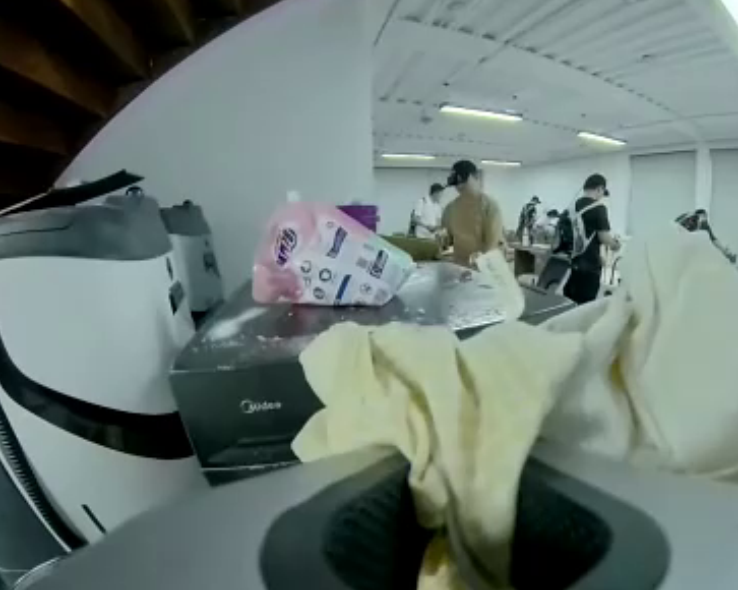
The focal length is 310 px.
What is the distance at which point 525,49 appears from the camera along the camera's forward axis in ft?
6.779

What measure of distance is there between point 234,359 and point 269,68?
1666mm

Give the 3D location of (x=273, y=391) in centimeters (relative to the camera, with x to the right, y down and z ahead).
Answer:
(-11.0, 10.8, 34.6)

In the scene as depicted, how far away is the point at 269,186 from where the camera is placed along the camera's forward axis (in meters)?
1.585

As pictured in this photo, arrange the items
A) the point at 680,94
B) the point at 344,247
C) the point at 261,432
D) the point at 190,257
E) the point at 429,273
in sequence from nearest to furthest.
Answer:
the point at 261,432
the point at 344,247
the point at 429,273
the point at 190,257
the point at 680,94

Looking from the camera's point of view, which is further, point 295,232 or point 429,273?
point 429,273

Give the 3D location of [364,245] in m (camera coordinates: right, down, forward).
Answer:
(-0.008, -0.086, 0.536)

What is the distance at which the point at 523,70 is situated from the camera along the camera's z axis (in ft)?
7.842

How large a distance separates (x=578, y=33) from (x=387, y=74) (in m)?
1.953

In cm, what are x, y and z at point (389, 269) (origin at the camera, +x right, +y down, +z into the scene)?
(3.4, -4.4, 53.0)

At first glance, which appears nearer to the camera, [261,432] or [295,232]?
[261,432]

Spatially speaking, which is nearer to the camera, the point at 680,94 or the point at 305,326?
the point at 305,326

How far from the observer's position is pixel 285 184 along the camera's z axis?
5.274ft

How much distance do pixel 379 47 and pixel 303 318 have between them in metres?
2.679

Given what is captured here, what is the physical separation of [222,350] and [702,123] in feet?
18.061

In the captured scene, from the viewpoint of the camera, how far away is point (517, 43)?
2018 mm

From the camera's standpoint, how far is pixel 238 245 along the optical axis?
1621 millimetres

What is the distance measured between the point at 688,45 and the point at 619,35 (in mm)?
657

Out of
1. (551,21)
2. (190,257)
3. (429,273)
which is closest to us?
(429,273)

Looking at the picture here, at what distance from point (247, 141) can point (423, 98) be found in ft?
9.441

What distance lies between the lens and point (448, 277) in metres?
0.661

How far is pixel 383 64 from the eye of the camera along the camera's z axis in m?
2.654

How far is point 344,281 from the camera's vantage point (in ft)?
1.669
